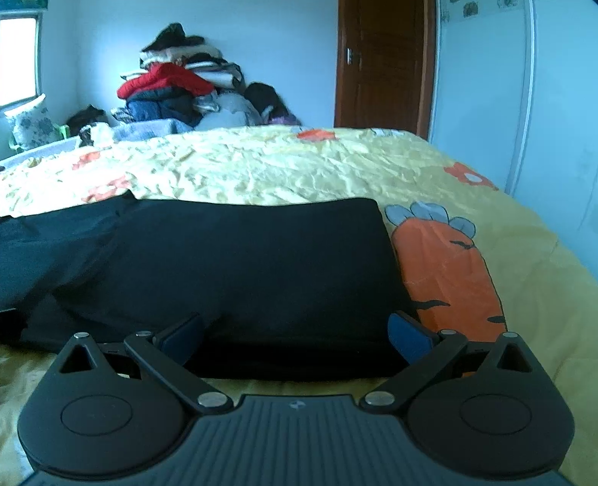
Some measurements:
(1) Looking at this photo, would you say pixel (272, 249) is nearer to the camera than pixel (492, 169)? Return JSON.
Solution: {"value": true}
(2) Pixel (144, 64) further away than pixel (71, 258)? Return JSON.
Solution: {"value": true}
(3) If I'm looking through this camera, how far away is pixel (486, 214)? In cm, please. A rough figure will do. Return JSON.
Solution: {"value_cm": 30}
(4) Is pixel (182, 155) further back in the scene than pixel (184, 59)? Return JSON.
Solution: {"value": false}
